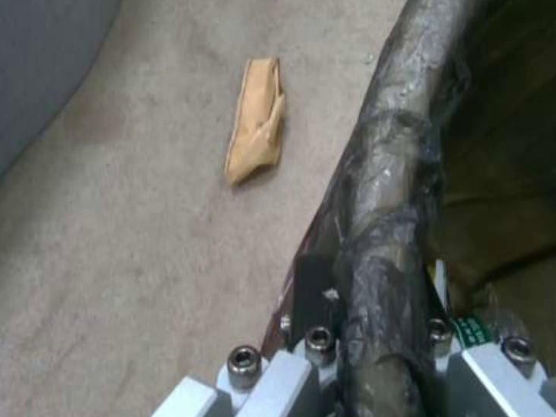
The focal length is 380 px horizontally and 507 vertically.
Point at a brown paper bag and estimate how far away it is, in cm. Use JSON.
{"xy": [261, 103], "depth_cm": 59.4}
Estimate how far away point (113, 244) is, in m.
0.535
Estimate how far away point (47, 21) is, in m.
0.572
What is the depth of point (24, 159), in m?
0.597
